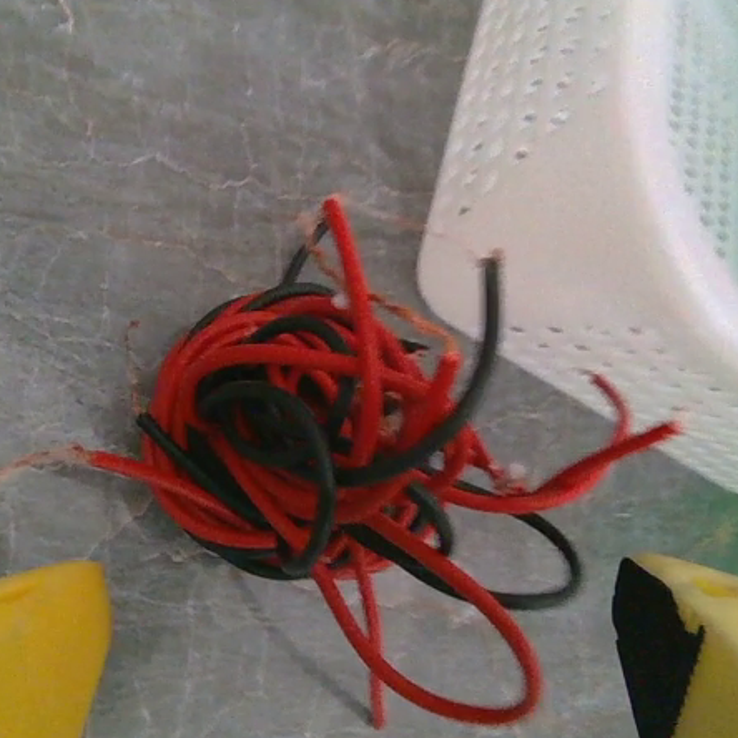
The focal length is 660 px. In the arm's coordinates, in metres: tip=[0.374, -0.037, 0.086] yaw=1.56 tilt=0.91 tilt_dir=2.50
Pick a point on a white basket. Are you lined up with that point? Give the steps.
White basket: at (607, 248)
Where the gripper would land, going straight down: (168, 561)
Offset right in the image ≈ 0.049 m
Offset up in the image ≈ 0.059 m
Image right, in the arm's axes = (cos(yaw), sin(yaw)) = (cos(1.56), sin(1.56)) = (0.011, 1.000)
Image up, in the arm's axes = (-sin(yaw), cos(yaw)) = (-1.000, 0.011)
Move = offset right * image right + offset up * image up = 0.049 * (0.011, 1.000) + 0.059 * (-1.000, 0.011) = (-0.058, 0.050) m
New position = tip + move = (0.374, -0.037) + (-0.058, 0.050) = (0.316, 0.013) m
Length of the move = sqrt((-0.058)^2 + 0.050^2) = 0.077 m
Lined up (within 0.02 m)? 0.077 >= 0.02, so no
